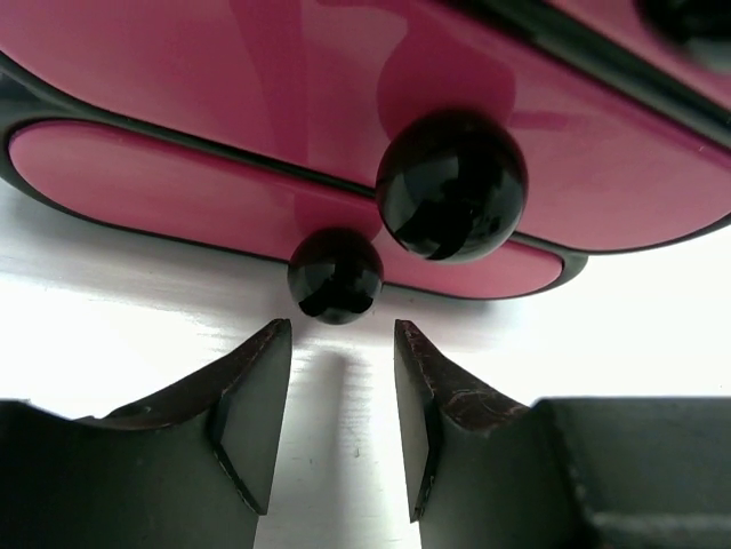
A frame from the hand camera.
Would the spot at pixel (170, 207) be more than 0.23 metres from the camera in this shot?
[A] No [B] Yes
[A]
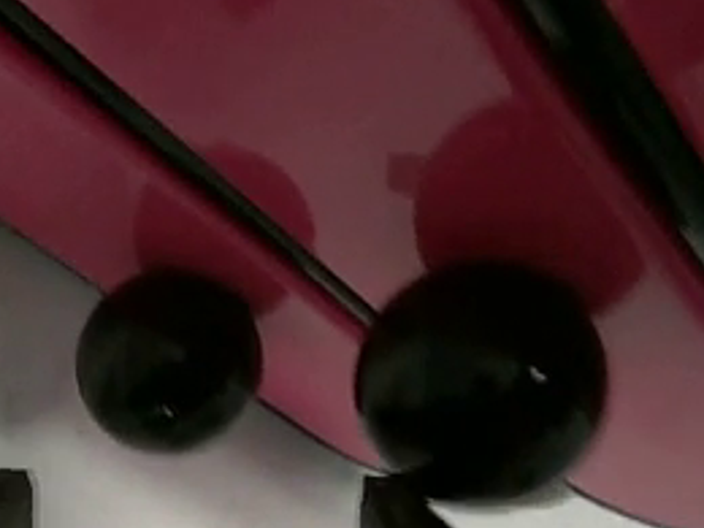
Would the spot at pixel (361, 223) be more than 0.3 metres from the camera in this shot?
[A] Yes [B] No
[B]
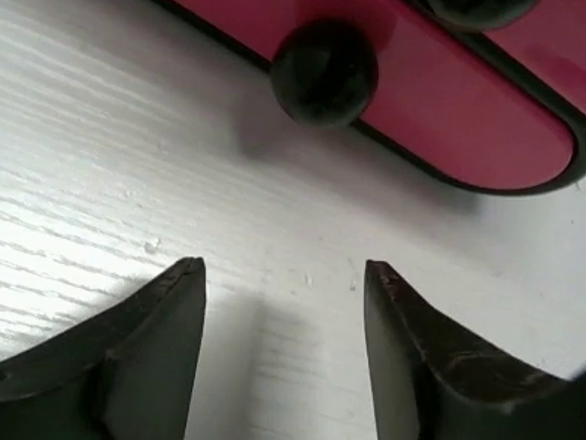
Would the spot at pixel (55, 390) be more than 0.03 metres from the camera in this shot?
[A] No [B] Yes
[B]
